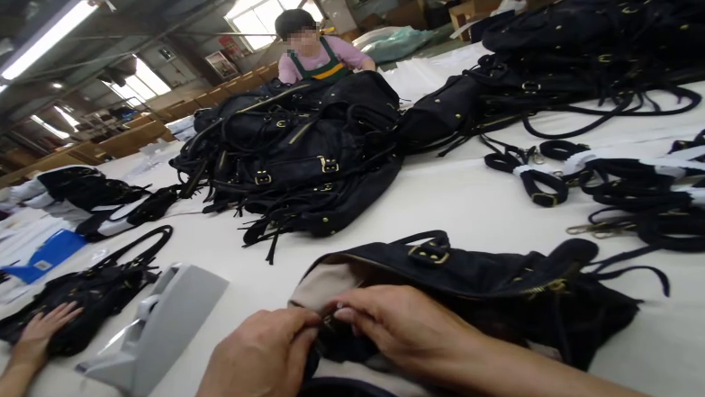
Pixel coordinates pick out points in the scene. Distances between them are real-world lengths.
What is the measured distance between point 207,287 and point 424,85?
108.6 centimetres

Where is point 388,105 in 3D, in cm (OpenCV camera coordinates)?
(11.1, -38.5, 83.8)

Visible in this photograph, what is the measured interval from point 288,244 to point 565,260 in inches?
18.20

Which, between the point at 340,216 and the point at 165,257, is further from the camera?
the point at 165,257

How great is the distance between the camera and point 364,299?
270 mm

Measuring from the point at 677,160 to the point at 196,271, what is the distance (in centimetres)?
75.6

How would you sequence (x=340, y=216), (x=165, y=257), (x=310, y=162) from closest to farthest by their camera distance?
1. (x=340, y=216)
2. (x=310, y=162)
3. (x=165, y=257)

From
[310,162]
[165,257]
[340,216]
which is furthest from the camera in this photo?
[165,257]

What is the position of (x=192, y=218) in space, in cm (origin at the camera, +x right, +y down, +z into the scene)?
(-49.8, 8.2, 86.9)

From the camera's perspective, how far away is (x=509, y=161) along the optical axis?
0.53m

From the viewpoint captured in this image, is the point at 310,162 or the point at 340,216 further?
the point at 310,162

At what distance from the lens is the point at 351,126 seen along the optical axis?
0.65 m

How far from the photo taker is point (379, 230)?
527mm

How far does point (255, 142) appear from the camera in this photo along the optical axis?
25.17 inches

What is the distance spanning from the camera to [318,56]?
1.34 m

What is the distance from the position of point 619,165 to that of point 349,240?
42.8 centimetres

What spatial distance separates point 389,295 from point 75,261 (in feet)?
4.00

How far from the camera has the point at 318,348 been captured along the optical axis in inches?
13.11

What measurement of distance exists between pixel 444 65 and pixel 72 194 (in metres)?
1.72

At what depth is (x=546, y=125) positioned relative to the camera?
572 mm

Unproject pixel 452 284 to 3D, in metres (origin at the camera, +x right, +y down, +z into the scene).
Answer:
(0.089, 0.100, 0.282)

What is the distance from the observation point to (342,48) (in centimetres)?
136.7
